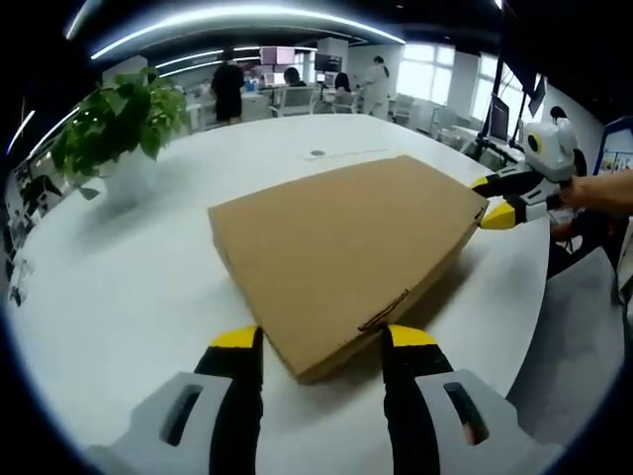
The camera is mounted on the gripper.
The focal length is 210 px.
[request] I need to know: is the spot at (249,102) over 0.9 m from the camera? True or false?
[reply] true
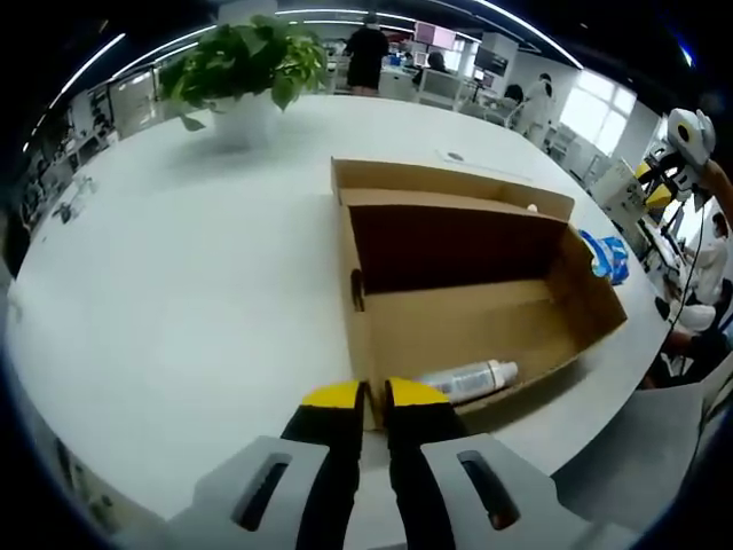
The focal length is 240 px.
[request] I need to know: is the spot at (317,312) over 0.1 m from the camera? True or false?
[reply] true
